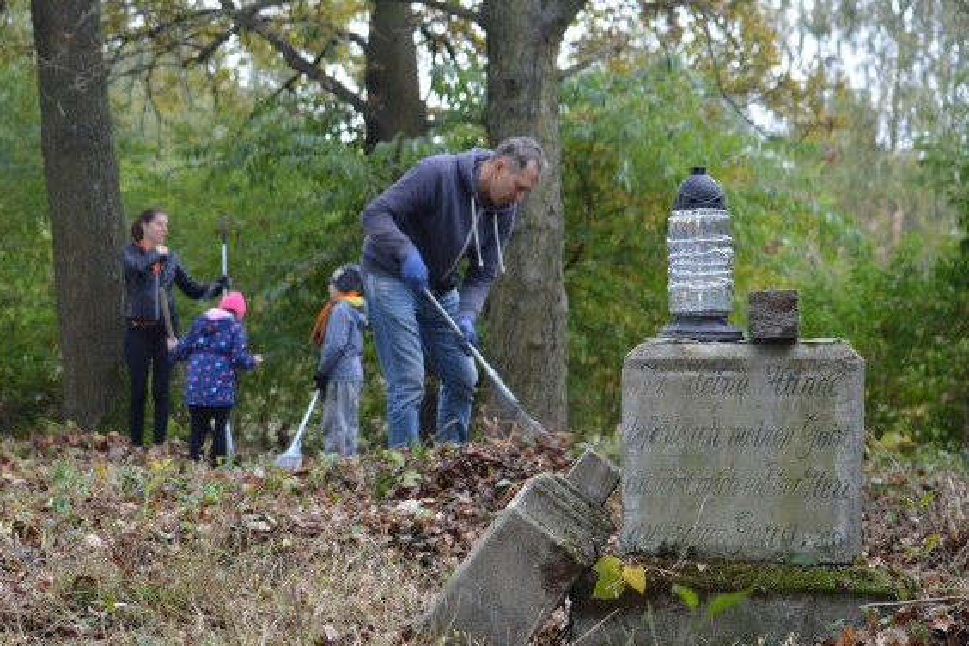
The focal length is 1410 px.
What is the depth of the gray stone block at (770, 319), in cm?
478.5
